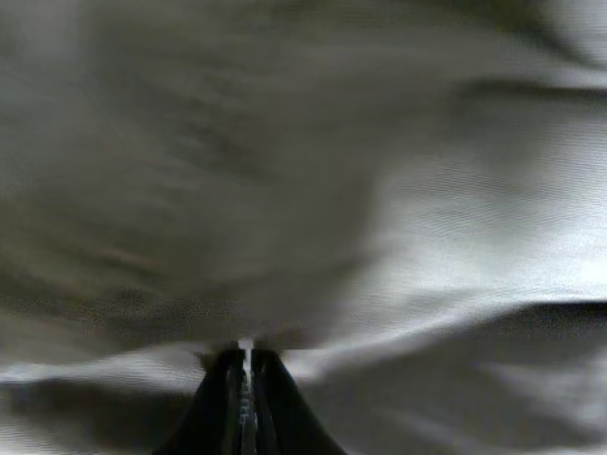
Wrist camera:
Need to align with the grey cloth at (351,182): what's my horizontal and vertical correction? Use a full sentence. Answer: The alignment correction needed for the grey cloth at (351,182) in the gripper's frame is 23 mm right and 40 mm up.
Depth to the grey cloth at (351,182), please. Use a full sentence. Answer: Measured from the camera, the grey cloth at (351,182) is 91 mm away.
